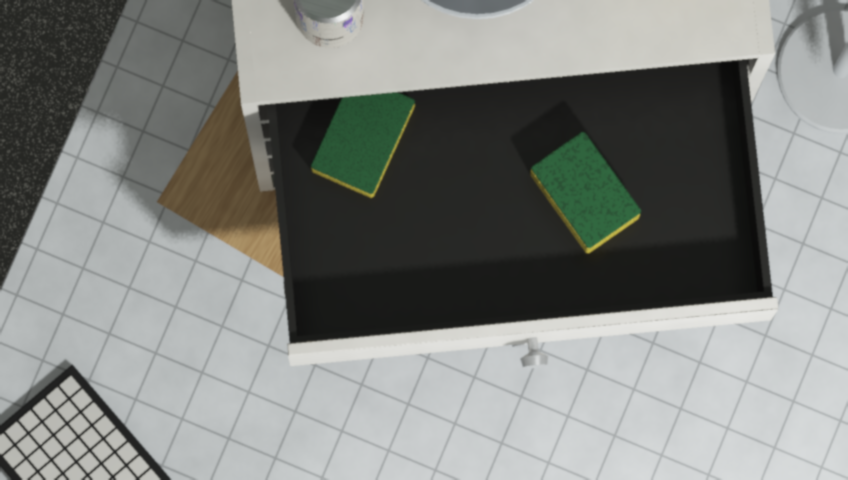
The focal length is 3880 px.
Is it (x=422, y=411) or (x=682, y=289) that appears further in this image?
(x=422, y=411)

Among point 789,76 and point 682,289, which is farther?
point 789,76

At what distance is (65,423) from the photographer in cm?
417.0

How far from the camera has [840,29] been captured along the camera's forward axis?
4241 millimetres

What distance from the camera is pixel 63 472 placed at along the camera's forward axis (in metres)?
4.162

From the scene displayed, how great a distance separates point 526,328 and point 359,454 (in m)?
0.521

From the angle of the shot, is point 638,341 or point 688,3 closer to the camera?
point 688,3

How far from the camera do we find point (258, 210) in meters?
4.220

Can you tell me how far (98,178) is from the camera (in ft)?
13.862

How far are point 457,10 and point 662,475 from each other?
712 millimetres

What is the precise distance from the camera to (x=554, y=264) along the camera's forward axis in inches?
149.53

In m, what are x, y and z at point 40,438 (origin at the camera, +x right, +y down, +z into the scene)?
(-0.411, 0.213, 4.164)

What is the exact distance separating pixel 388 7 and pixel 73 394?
0.678m

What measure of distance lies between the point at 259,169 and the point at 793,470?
2.173ft

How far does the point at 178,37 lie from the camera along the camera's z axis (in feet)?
13.943

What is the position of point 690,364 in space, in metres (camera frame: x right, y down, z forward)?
(0.288, 0.135, 4.198)

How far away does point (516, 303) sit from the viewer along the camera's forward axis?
3.792 metres

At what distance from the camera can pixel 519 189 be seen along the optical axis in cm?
380.9

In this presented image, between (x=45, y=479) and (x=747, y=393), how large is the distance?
76.1cm

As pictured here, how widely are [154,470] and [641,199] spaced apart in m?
0.678

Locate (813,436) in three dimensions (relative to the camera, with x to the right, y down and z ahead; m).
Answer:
(0.420, 0.212, 4.187)
